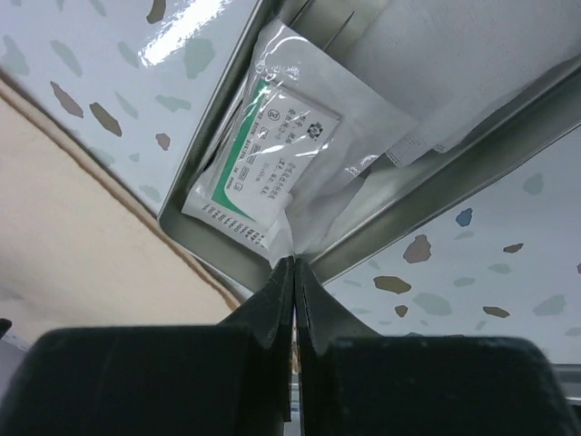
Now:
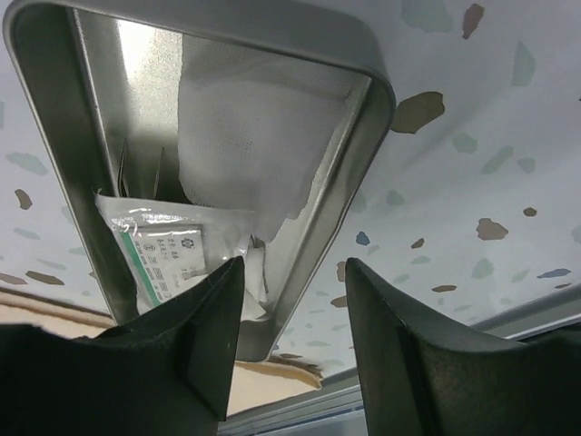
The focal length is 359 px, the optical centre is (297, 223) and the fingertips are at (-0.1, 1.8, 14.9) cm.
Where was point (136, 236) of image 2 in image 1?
[272, 94]
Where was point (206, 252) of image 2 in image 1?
[320, 152]
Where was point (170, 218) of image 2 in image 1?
[321, 91]
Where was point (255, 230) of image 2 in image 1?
[394, 148]
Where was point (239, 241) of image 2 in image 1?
[361, 157]
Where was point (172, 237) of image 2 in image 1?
[305, 115]
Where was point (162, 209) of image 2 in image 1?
[324, 75]
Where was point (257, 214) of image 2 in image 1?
[414, 128]
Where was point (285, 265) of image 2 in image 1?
[362, 216]
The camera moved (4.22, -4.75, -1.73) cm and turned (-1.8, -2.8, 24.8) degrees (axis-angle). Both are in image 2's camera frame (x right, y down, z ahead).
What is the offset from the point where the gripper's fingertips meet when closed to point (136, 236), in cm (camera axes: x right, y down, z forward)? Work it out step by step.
Match in image 1: (272, 94)
Lens distortion: small
With the camera's turn undone = (272, 94) rotated by (1.8, 2.8, -24.8) degrees = (234, 101)
Shift in y = 101 - 236 = -135 px
Pixels from centre = 101 - 223 = -122 px
Depth = (focal length · move down - pixels from centre · move ahead) / shift = (359 · (-4.75) - (-122) · (-1.73)) / (-135) = (-1705.25 - 211.06) / (-135) = -1916.31 / (-135) = 14.2 cm
Right of the camera = (x - centre x) · depth / focal length = (136 - 297) · 14.2 / 359 = -6.4 cm
Down from the camera = (y - centre y) · depth / focal length = (236 - 223) · 14.2 / 359 = 0.5 cm
From the fingertips = (right, down, depth) - fingertips = (-6.4, 0.5, 14.2) - (-0.1, 1.8, 14.9) = (-6.3, -1.3, -0.7) cm
Between the fingers? no
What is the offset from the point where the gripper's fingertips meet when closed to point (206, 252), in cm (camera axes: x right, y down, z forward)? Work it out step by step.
Match in image 1: (320, 152)
Lens distortion: small
With the camera's turn undone = (320, 152) rotated by (1.8, 2.8, -24.8) degrees = (303, 133)
Shift in y = 133 - 252 = -119 px
Pixels from centre = 133 - 223 = -90 px
Depth = (focal length · move down - pixels from centre · move ahead) / shift = (359 · (-4.75) - (-90) · (-1.73)) / (-119) = (-1705.25 - 155.7) / (-119) = -1860.95 / (-119) = 15.6 cm
Right of the camera = (x - centre x) · depth / focal length = (206 - 297) · 15.6 / 359 = -4.0 cm
Down from the camera = (y - centre y) · depth / focal length = (252 - 223) · 15.6 / 359 = 1.3 cm
From the fingertips = (right, down, depth) - fingertips = (-4.0, 1.3, 15.6) - (-0.1, 1.8, 14.9) = (-3.9, -0.5, 0.7) cm
Between the fingers? maybe
